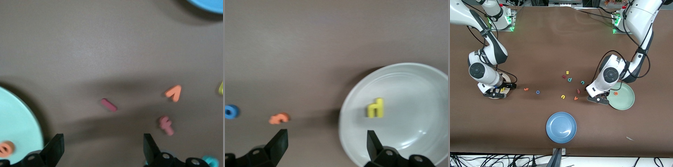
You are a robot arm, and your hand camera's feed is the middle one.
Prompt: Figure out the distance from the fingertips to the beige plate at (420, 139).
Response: 18.4 centimeters.

